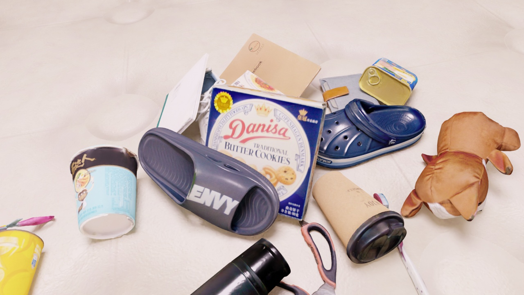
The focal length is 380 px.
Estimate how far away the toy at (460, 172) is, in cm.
59.0
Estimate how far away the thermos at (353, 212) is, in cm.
55.5
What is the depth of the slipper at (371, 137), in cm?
67.5
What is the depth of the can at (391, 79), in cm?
77.2
